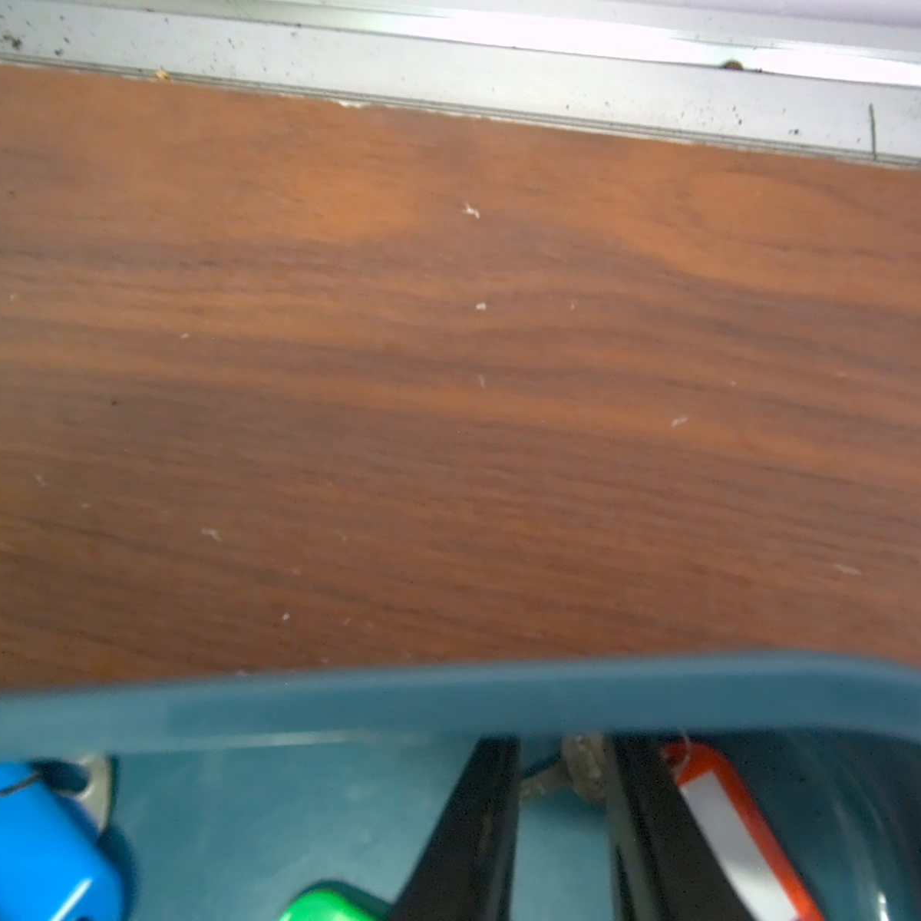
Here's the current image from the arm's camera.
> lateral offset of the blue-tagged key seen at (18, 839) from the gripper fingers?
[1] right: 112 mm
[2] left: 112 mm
2
